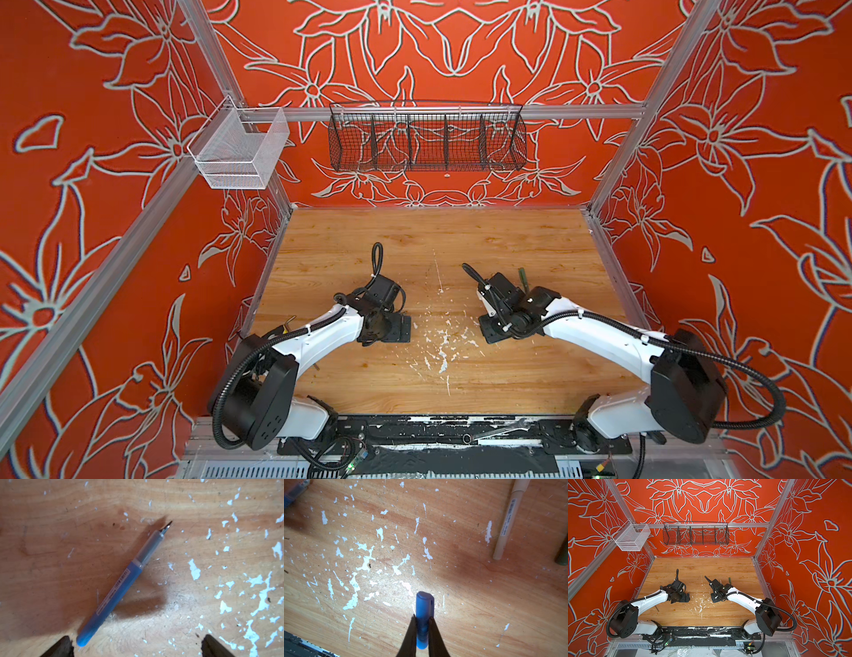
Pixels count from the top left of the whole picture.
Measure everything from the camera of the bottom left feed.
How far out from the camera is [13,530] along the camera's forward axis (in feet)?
0.291

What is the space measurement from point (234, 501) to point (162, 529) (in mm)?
76

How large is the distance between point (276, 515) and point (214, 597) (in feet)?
0.318

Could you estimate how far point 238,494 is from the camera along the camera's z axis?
0.404 feet

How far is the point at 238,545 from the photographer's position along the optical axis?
0.437 ft

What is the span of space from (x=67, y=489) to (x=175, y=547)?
0.095m

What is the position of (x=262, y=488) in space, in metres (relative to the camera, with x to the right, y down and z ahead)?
(0.112, -0.069, 0.127)

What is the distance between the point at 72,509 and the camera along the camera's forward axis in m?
0.095

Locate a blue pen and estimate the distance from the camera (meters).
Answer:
[119,587], 0.103 meters

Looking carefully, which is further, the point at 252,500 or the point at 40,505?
the point at 252,500

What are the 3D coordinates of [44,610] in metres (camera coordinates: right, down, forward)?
(-0.081, 0.032, 0.103)

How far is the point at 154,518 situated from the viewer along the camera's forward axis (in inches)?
4.32

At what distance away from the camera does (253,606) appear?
15.2 cm

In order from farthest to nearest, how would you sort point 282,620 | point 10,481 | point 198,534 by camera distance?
point 282,620 > point 198,534 > point 10,481

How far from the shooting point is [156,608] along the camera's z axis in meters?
0.126

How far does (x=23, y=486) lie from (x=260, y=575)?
8.87 inches

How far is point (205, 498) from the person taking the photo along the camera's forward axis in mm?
117

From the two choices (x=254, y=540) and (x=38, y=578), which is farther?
(x=254, y=540)
